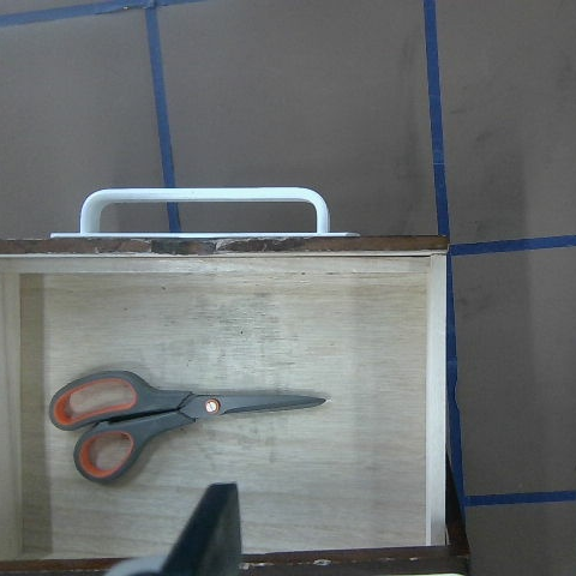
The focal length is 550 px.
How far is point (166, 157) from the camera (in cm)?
50.5
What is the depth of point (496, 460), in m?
0.522
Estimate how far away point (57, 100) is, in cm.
50.3
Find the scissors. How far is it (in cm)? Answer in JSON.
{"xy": [127, 411], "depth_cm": 39.5}
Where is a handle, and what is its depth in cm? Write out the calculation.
Location: (109, 395)
Edge pixels: (113, 371), (122, 415)
Span in pixels = √((122 - 113)² + (415 - 371)²) = 45 px
True span ≈ 3.2 cm
Distance from the camera = focal length · true span / span in pixels = 550 · 3.2 / 45 = 39.1 cm
